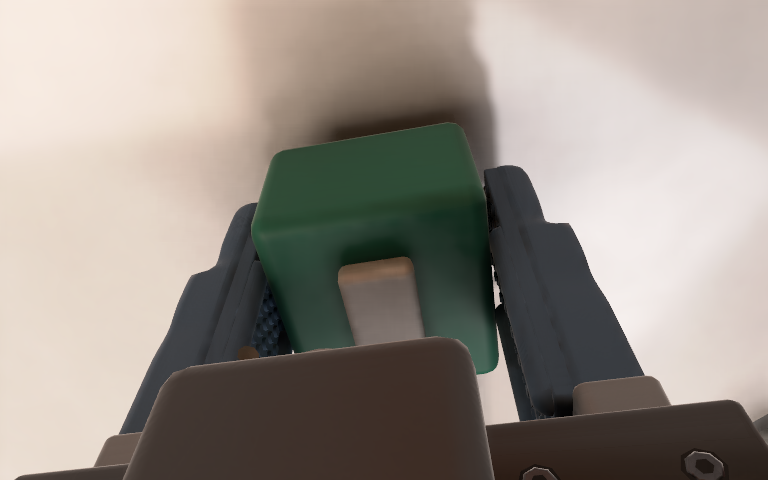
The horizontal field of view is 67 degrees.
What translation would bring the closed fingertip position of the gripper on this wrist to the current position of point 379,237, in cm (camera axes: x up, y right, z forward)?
(-0.3, -0.1, -3.9)

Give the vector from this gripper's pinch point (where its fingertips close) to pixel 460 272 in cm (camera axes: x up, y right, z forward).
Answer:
(-1.0, 1.6, -3.3)

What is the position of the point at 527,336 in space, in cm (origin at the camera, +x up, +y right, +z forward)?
(-1.6, 2.4, 9.8)

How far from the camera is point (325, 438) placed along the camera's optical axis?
48mm

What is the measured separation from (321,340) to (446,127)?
0.194ft

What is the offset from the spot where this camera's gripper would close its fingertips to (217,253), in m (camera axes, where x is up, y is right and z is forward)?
(-0.008, -0.054, 0.027)

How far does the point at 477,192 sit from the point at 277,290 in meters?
0.05

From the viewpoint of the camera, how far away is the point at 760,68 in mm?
155

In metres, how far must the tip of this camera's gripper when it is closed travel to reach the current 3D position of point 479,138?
0.04

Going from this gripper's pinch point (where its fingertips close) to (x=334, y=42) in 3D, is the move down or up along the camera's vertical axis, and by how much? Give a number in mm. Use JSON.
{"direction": "up", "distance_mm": 48}

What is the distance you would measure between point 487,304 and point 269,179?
58mm

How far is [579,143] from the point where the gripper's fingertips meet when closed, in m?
0.06

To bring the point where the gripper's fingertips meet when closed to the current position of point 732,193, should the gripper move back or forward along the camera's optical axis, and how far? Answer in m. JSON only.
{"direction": "forward", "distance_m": 0.019}

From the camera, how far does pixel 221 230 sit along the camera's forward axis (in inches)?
7.11

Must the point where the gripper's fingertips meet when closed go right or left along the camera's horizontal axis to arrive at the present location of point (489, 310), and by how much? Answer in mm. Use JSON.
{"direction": "right", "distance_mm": 24}

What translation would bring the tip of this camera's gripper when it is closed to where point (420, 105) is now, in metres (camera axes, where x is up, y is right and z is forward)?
(0.034, 0.010, 0.001)

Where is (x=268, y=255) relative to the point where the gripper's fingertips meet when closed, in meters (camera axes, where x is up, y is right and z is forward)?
(-0.006, -0.025, -0.037)

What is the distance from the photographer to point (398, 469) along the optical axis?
45 millimetres

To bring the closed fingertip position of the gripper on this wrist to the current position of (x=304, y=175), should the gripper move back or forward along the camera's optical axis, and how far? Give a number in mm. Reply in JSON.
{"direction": "back", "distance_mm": 26}

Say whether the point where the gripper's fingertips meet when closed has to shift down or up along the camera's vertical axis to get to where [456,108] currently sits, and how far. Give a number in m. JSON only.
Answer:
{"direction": "up", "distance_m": 0.033}
